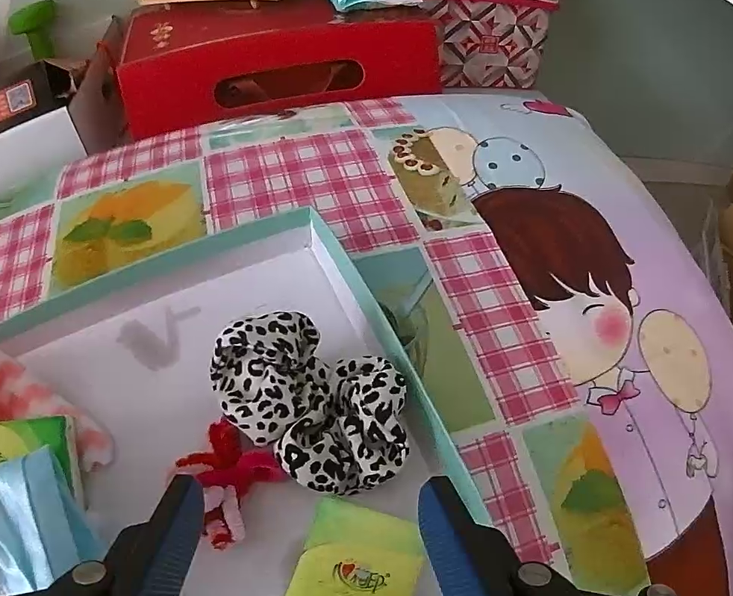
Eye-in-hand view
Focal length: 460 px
**What's the distance to the surface at column 533, row 332 from the camera position?
1. 24.6 cm 2. 15.0 cm**
1

**Of the surface at column 431, row 243 and the surface at column 308, row 564, which lies nearer to the camera?
1. the surface at column 308, row 564 2. the surface at column 431, row 243**
1

**From this vantage point, how far off is the surface at column 210, row 111?
1. 41.4 cm 2. 187.9 cm 3. 113.5 cm 4. 68.5 cm**
1

**Is the surface at column 348, row 542 farther from the camera than the surface at column 679, row 339?
1. No 2. Yes**
1

